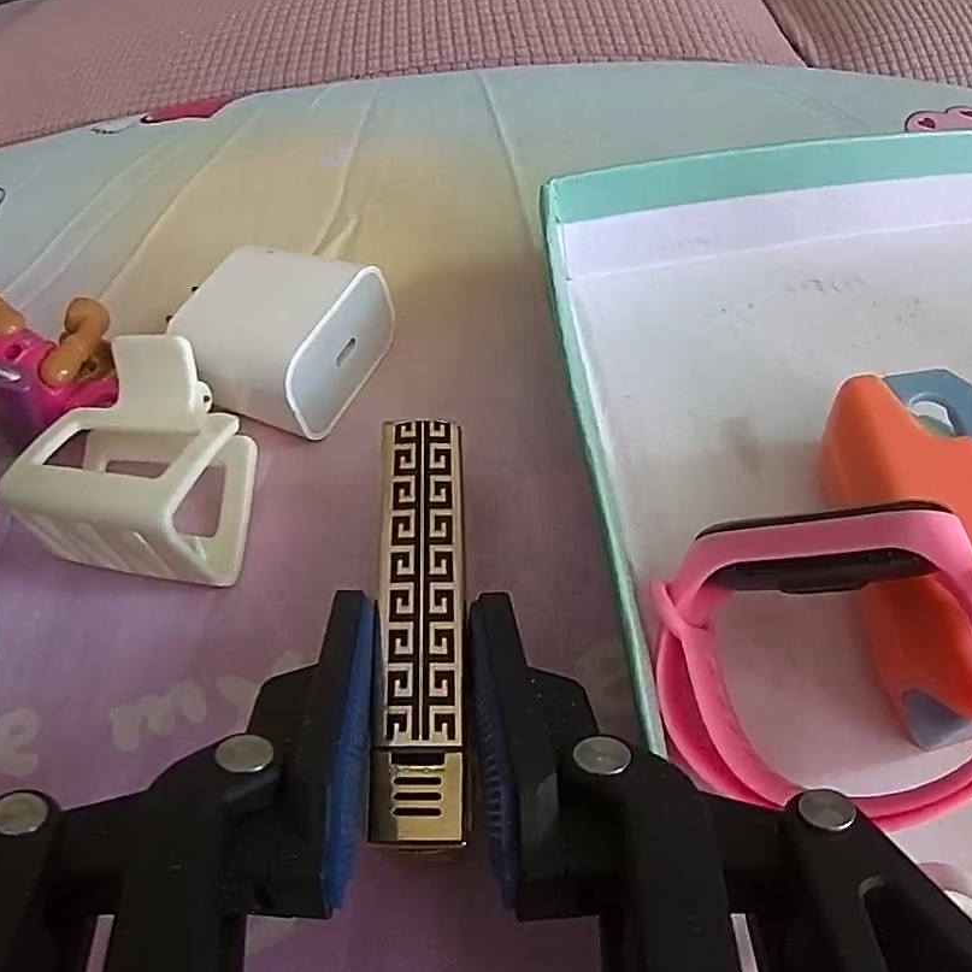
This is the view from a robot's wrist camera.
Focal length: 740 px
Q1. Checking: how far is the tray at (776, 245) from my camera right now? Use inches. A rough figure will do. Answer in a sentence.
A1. Relative to the camera, the tray at (776, 245) sits at a depth of 7 inches.

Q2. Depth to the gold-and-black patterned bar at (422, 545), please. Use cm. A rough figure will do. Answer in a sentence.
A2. Looking through the camera, the gold-and-black patterned bar at (422, 545) is about 12 centimeters away.

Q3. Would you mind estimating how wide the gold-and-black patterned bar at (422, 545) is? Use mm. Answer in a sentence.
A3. The width of the gold-and-black patterned bar at (422, 545) is 13 millimeters.

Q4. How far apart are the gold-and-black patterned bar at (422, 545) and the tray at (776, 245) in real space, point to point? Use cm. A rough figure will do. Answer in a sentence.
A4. Going straight from the gold-and-black patterned bar at (422, 545) to the tray at (776, 245) covers 13 centimeters.

